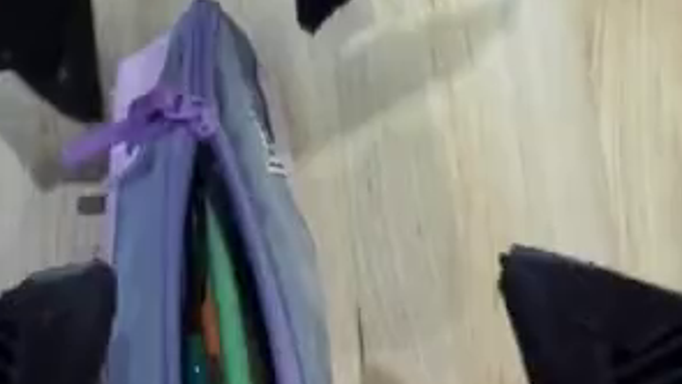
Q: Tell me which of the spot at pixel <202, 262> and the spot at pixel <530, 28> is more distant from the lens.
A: The spot at pixel <530, 28>
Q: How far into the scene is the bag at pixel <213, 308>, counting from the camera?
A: ~29.0cm
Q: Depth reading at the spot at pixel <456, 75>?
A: ~42.5cm
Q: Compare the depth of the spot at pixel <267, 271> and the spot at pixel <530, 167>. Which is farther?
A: The spot at pixel <530, 167>
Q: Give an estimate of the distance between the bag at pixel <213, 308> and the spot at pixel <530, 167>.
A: ~19.8cm
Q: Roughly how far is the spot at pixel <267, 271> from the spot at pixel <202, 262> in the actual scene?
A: ~2.5cm
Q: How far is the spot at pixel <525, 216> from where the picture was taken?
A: ~41.6cm
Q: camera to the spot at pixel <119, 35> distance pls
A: ~38.4cm
